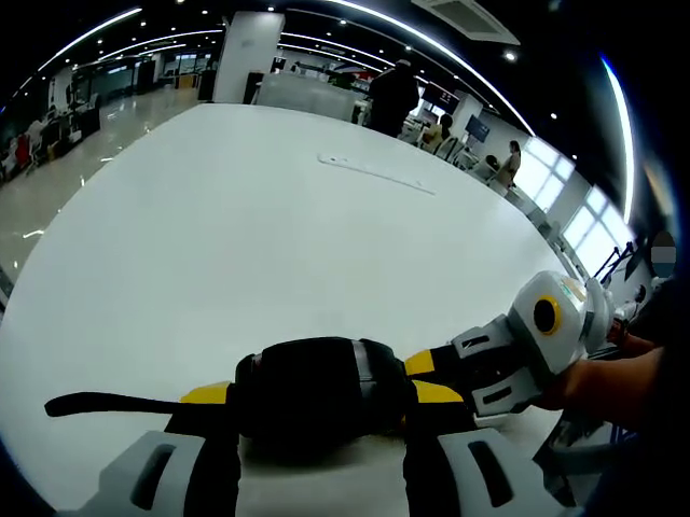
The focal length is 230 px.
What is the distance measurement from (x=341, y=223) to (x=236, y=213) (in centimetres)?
13.0

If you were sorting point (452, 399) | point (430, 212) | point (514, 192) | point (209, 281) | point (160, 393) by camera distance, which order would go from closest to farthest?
point (452, 399)
point (160, 393)
point (209, 281)
point (430, 212)
point (514, 192)

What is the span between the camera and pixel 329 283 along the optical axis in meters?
0.217

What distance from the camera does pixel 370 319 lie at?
0.204m

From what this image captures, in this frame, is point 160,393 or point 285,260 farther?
point 285,260

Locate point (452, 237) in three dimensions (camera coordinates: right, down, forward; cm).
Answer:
(22.1, -6.7, 38.0)

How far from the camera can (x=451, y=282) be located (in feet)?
0.934

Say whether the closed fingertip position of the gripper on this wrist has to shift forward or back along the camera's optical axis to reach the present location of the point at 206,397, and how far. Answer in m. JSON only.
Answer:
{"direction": "back", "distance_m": 0.038}

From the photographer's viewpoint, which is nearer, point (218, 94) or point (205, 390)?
point (205, 390)

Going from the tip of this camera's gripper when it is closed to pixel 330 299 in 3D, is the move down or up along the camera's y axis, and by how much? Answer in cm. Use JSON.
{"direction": "up", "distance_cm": 3.4}

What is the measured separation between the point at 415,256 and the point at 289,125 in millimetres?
537

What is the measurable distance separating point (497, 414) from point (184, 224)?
329 mm

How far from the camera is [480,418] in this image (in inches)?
4.28

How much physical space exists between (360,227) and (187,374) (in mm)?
255

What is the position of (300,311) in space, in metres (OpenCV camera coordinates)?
(-0.027, 0.032, 0.187)

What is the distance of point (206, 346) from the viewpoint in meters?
0.142

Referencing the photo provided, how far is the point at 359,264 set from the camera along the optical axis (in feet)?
0.813

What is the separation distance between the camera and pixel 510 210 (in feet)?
3.193

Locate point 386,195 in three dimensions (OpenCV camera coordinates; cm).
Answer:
(9.8, -14.3, 39.6)

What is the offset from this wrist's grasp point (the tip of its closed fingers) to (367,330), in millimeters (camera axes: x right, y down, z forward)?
(26, -9, 79)

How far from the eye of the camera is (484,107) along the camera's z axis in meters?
4.009

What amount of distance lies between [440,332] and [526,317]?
104 mm

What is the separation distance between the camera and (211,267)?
0.185 metres

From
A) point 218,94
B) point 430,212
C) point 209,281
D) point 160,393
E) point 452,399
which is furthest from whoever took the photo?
point 218,94

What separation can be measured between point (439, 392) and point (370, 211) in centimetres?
29.0

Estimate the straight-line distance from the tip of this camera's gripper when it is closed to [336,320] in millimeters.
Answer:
79

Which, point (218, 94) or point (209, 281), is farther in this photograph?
point (218, 94)
